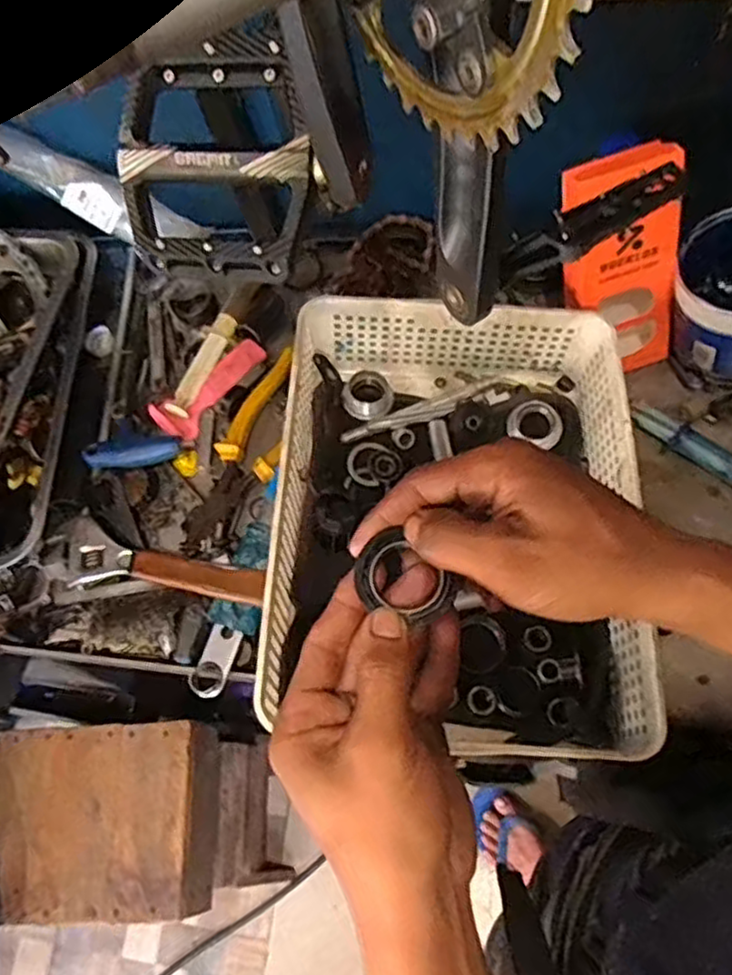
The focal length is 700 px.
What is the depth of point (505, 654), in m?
0.463
